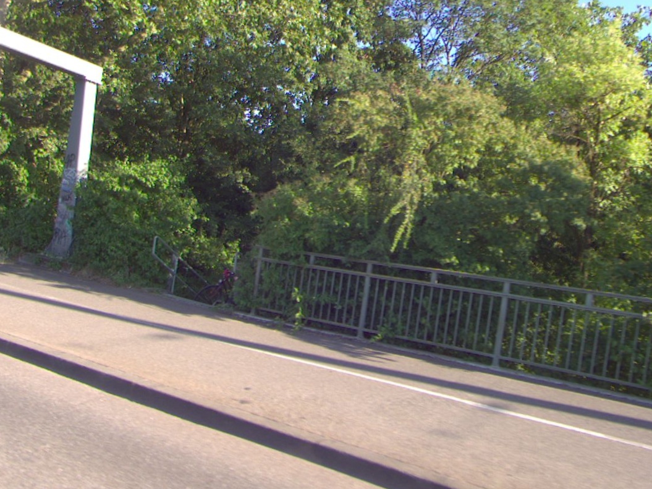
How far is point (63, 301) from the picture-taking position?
9.80 metres

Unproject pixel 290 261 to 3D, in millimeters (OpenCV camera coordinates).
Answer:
(-589, 280, 10322)

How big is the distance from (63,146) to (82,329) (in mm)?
9797

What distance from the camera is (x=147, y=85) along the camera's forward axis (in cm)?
1755

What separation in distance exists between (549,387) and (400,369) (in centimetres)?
194

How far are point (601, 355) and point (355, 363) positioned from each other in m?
3.29

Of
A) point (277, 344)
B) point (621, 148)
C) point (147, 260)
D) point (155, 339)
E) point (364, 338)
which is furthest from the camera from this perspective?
point (147, 260)

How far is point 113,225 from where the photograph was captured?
43.0ft

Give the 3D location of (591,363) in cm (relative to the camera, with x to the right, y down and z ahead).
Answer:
(351, 152, 793)

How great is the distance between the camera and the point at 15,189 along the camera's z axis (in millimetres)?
15152

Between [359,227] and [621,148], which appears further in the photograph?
[621,148]

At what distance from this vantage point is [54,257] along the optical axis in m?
13.8

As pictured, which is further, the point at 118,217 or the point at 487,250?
the point at 118,217

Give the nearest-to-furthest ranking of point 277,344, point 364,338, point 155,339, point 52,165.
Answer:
1. point 155,339
2. point 277,344
3. point 364,338
4. point 52,165

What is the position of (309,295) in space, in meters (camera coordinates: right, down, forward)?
(-0.27, 0.82, 10.16)

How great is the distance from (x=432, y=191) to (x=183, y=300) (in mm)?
5346

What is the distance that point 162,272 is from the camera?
13225mm

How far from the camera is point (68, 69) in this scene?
544 inches

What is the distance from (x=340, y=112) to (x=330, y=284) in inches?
107

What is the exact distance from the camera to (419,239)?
950 cm

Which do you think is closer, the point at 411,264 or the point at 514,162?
the point at 514,162

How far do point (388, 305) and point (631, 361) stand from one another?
11.5ft

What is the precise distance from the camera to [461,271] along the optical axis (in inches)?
354
